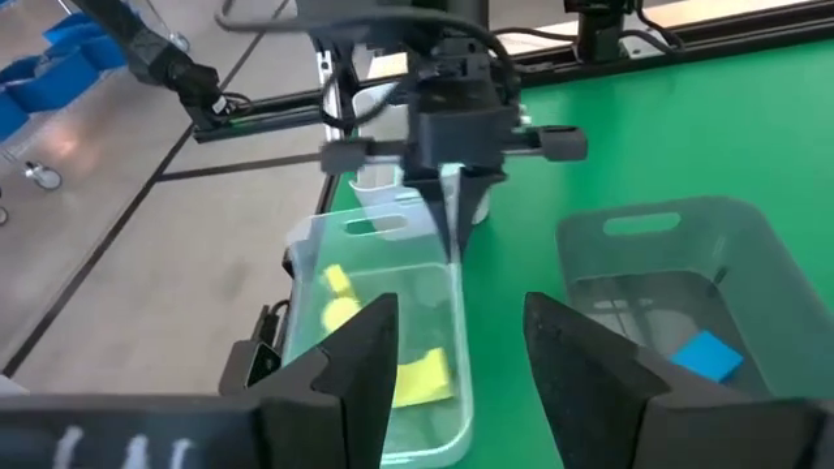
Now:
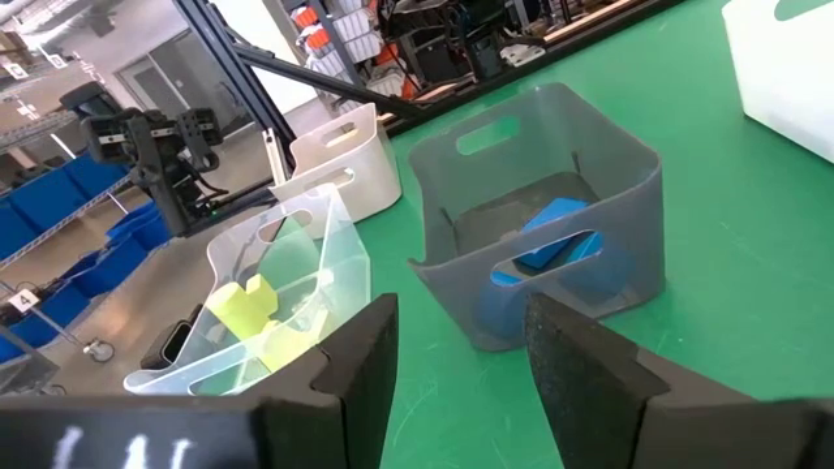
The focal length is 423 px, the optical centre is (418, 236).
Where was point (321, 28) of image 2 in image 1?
out of view
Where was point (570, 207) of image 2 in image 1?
[719, 355]
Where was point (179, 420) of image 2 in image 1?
on the gripper
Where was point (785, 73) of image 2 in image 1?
out of view
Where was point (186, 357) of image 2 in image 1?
hidden
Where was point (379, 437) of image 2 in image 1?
on the gripper
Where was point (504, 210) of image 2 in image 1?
[625, 296]
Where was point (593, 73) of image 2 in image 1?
[722, 107]
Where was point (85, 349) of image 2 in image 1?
[27, 173]
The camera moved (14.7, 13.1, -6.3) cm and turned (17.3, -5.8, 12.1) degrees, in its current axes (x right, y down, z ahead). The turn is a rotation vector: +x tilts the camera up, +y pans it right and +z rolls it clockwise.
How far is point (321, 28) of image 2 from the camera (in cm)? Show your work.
Same point in image 1: out of view, so can't triangulate
Depth ≈ 234.6 cm
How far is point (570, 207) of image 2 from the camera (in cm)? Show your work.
Same point in image 1: (719, 355)
Lens distortion: small
Corrected for the turn = (719, 355) rotated by (-17.3, 5.8, -12.1) degrees = (872, 438)
Shift in x = 872 - 570 = 302 px
Pixels from centre = 872 - 418 = 454 px
Depth = (focal length · move right - pixels from centre · move ahead) / shift = (423 · 14.7 - 454 · (-6.3)) / 302 = (6218.1 - (-2860.2)) / 302 = 9078.3 / 302 = 30.1 cm
